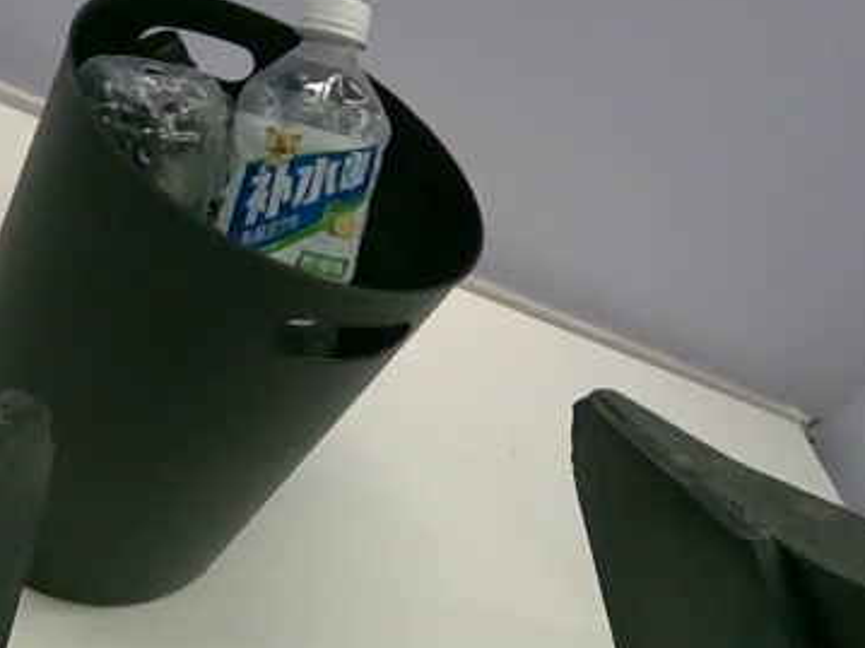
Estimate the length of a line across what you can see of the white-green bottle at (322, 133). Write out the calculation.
True span ≈ 6.4 cm
Edges: (237, 112), (382, 149)
Span in pixels = √((382 - 237)² + (149 - 112)²) = 150 px
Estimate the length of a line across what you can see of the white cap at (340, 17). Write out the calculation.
True span ≈ 2.6 cm
Edges: (307, 10), (368, 23)
Span in pixels = √((368 - 307)² + (23 - 10)²) = 62 px
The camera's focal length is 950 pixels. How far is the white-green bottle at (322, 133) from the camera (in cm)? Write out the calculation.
Depth = focal length · true span / span in pixels = 950 · 6.4 / 150 = 40.5 cm
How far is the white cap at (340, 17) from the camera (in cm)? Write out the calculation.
Depth = focal length · true span / span in pixels = 950 · 2.6 / 62 = 39.8 cm
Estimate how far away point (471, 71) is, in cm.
77.7
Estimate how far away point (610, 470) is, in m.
0.132
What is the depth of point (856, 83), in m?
0.810
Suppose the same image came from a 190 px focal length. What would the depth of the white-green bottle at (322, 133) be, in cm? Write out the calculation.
Depth = focal length · true span / span in pixels = 190 · 6.4 / 150 = 8.1 cm
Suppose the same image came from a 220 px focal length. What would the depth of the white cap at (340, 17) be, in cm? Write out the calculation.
Depth = focal length · true span / span in pixels = 220 · 2.6 / 62 = 9.2 cm
